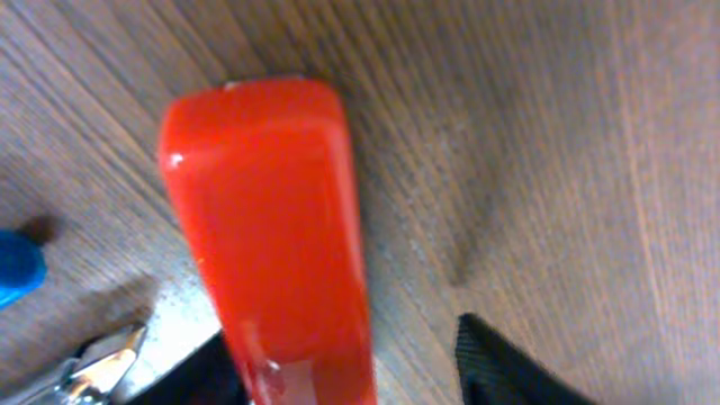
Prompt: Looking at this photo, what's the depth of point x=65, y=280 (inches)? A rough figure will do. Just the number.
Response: 3

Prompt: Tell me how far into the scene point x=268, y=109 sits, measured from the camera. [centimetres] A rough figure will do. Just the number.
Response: 6

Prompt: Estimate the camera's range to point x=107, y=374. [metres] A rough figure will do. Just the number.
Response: 0.08

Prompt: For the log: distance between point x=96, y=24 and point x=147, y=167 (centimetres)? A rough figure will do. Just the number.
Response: 3

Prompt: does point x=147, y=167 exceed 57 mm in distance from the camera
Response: Yes

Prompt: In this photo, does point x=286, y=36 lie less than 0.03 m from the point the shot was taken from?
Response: No

